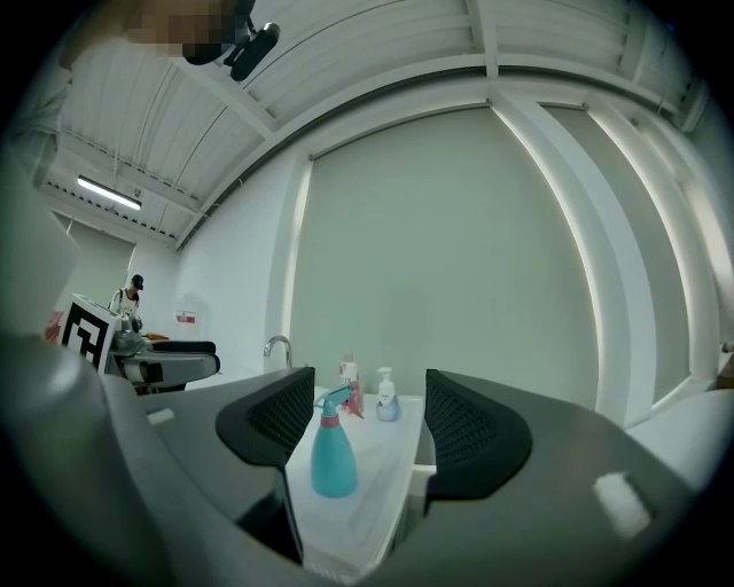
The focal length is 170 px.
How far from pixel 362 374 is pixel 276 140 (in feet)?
6.366

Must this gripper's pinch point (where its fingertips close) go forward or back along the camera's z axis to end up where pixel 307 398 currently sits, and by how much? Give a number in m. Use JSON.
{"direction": "back", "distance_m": 0.022}

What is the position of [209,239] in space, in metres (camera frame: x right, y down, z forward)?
(-1.938, -0.617, 1.631)

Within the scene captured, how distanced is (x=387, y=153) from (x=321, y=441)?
1.374 m

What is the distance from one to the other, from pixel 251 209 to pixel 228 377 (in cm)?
127.4

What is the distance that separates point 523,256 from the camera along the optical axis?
55.5cm

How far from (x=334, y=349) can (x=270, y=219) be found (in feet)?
3.041

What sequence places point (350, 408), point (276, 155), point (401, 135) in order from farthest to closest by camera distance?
point (276, 155) → point (401, 135) → point (350, 408)

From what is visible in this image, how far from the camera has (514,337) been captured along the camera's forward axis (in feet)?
1.698

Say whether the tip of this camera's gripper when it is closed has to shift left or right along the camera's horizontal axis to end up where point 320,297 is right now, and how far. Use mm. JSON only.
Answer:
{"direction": "left", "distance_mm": 244}

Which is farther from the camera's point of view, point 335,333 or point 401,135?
point 401,135

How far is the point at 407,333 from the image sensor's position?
2.239 ft

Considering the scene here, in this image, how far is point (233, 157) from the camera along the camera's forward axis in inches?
53.24

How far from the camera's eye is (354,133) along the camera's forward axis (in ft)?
3.620

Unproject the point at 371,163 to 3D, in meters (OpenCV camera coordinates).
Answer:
(0.019, -0.827, 0.988)

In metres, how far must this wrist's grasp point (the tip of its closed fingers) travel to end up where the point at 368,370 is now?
0.673

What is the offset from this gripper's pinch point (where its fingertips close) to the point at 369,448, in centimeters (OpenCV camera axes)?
(1.1, 32.1, 21.5)

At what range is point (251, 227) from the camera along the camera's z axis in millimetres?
1117

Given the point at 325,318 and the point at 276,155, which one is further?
the point at 276,155

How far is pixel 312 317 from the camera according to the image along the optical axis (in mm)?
891

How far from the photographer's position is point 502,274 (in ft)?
1.901

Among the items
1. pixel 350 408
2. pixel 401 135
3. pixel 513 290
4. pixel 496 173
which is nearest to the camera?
pixel 350 408

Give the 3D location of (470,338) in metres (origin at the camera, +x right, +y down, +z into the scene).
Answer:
(0.386, 0.186, 0.583)

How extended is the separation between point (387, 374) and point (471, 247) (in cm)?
59.6

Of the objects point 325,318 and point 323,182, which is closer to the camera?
point 325,318

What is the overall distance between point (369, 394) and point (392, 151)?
1.329 meters

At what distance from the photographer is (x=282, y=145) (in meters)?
1.315
